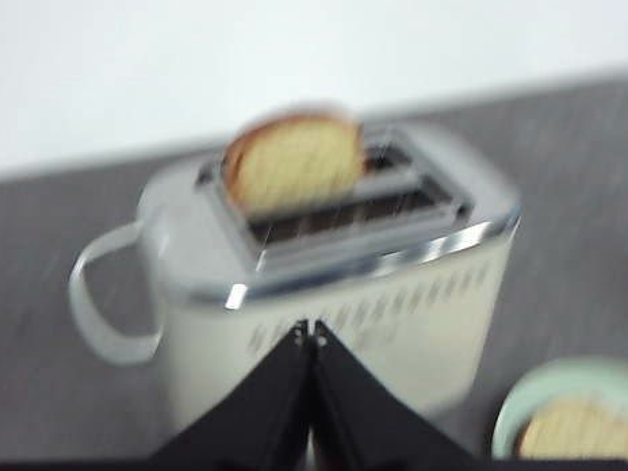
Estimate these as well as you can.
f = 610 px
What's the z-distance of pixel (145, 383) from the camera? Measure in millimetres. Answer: roughly 515 millimetres
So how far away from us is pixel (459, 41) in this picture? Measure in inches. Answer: roughly 37 inches
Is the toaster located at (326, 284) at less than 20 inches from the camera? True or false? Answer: true
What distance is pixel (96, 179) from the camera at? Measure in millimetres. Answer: roughly 763 millimetres
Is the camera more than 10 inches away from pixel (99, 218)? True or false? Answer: true
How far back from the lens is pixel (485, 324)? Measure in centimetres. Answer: roughly 46 centimetres
